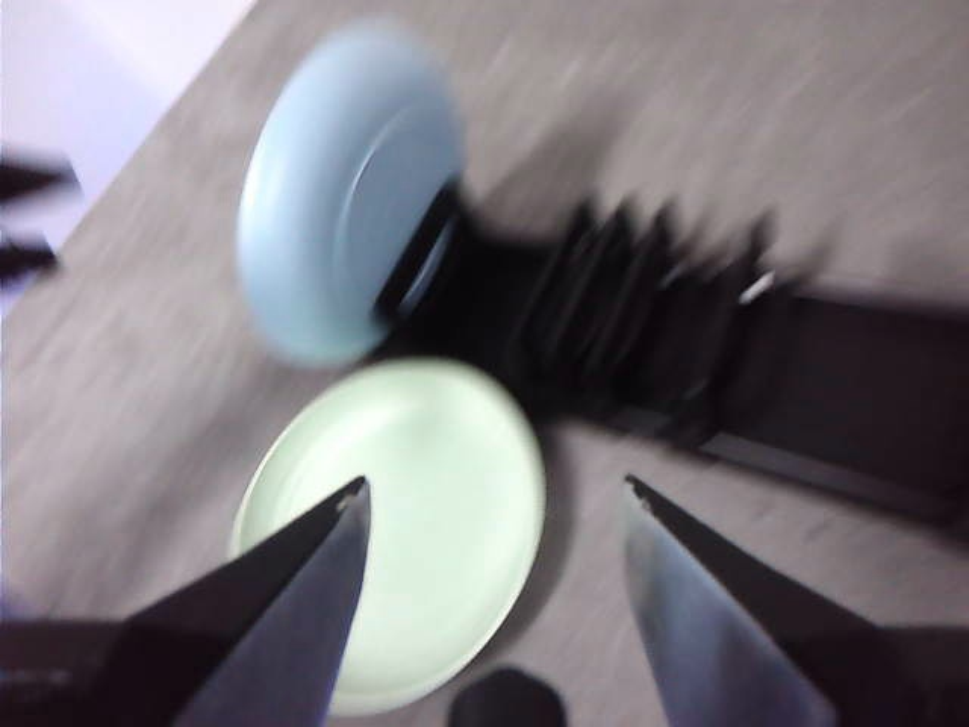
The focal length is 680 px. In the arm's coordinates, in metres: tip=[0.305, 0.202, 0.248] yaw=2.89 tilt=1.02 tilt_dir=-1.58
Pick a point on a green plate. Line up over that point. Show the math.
Green plate: pixel (439, 438)
Where the gripper would land: (685, 713)
Gap right in the image ≈ -0.128 m
Gap up in the image ≈ 0.158 m
Image right, in the arm's axes = (cos(yaw), sin(yaw)) = (cos(2.89), sin(2.89)) = (-0.969, 0.249)
Image up, in the arm's axes = (-sin(yaw), cos(yaw)) = (-0.249, -0.969)
Move = gap right × image right + gap up × image up = -0.128 × (-0.969, 0.249) + 0.158 × (-0.249, -0.969) = (0.085, -0.185) m
New position = tip + move = (0.305, 0.202) + (0.085, -0.185) = (0.390, 0.017) m
Length of the move = √(0.085² + (-0.185)²) = 0.204 m
Lined up before moving (within 0.02 m)? 0.204 ≥ 0.02, so no
